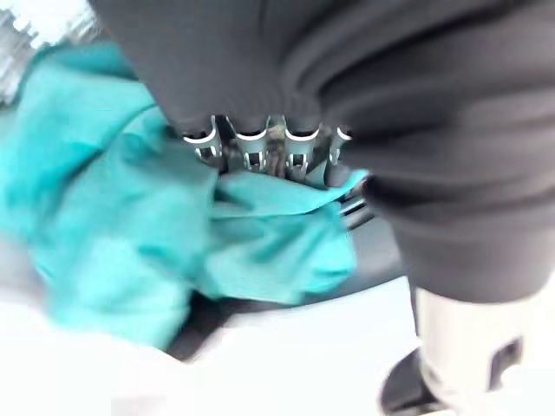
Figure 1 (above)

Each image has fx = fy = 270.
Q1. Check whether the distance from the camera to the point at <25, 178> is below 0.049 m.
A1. no

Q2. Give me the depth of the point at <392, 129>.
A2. The depth is 0.056 m.

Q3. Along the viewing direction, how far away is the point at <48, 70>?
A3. 0.109 m from the camera.

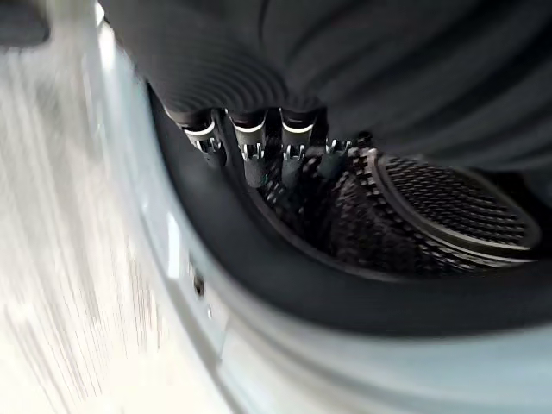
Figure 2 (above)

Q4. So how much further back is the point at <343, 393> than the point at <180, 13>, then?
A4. The point at <343, 393> is farther by 0.032 m.

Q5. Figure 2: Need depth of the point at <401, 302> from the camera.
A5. Somewhere near 0.093 m.

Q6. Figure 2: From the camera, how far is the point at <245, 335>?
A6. Roughly 0.124 m from the viewpoint.

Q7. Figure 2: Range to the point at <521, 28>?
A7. It's about 0.035 m away.

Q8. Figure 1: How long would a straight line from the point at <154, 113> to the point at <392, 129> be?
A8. roughly 0.100 m

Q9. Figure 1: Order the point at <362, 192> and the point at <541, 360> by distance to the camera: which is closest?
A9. Closer: the point at <362, 192>

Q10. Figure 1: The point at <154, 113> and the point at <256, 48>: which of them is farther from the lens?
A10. The point at <154, 113> is the farther one.

